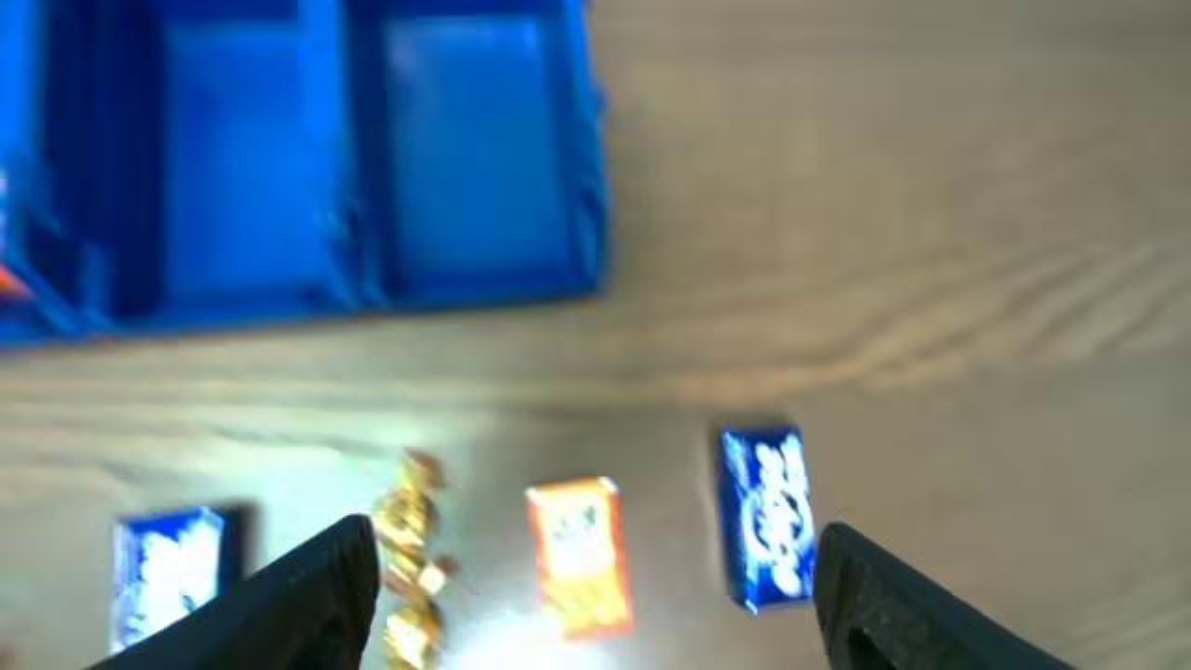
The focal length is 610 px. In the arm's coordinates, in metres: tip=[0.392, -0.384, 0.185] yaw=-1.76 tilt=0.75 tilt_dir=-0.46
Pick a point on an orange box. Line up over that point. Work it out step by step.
Orange box: pixel (579, 555)
Spot straight below the gripper: (509, 511)
Error right in the picture ≈ 0.033 m
Error up in the picture ≈ -0.019 m
Picture right, in the arm's axes = (cos(yaw), sin(yaw)) = (cos(-1.76), sin(-1.76)) = (-0.188, -0.982)
Picture up, in the arm's axes = (-sin(yaw), cos(yaw)) = (0.982, -0.188)
Move = error right × picture right + error up × picture up = 0.033 × (-0.188, -0.982) + (-0.019) × (0.982, -0.188) = (-0.025, -0.029) m
New position = tip + move = (0.392, -0.384) + (-0.025, -0.029) = (0.367, -0.413) m
Length of the move = √((-0.025)² + (-0.029)²) = 0.038 m
Lined up before the move (within 0.02 m)? 0.038 ≥ 0.02, so no
